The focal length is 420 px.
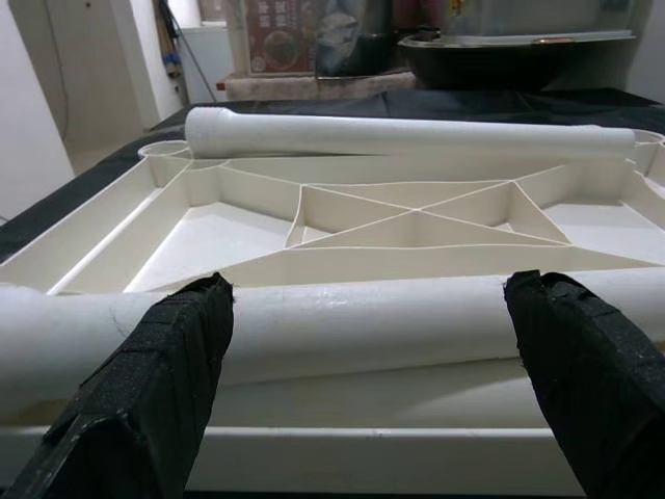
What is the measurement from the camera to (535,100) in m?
0.710

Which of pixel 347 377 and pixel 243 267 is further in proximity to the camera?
pixel 243 267

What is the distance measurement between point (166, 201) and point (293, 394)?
247 mm

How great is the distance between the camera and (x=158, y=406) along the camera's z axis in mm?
66

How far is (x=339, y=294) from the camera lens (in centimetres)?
14.7

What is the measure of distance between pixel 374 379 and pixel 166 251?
213mm

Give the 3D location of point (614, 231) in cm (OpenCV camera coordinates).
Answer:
(20.6, -1.0, 30.8)

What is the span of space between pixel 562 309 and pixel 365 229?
0.602 ft

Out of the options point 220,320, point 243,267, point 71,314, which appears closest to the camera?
point 220,320

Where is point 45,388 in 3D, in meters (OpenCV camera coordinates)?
(-0.092, 0.046, 0.136)

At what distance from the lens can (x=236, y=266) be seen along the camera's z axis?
8.80 inches

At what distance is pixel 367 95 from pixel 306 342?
1.050m

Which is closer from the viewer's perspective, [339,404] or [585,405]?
[585,405]

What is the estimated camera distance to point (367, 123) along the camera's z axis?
0.383 meters

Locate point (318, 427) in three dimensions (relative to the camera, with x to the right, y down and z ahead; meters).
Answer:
(-0.005, 0.059, 0.137)

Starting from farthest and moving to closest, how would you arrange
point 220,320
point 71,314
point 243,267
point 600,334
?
point 243,267
point 71,314
point 220,320
point 600,334

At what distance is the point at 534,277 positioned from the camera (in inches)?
3.65

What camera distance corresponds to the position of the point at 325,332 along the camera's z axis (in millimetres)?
136

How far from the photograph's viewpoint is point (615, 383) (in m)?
0.065

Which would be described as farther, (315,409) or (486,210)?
(486,210)

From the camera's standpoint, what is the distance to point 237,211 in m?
0.361

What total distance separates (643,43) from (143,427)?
932 mm

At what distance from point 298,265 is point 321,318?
97 mm
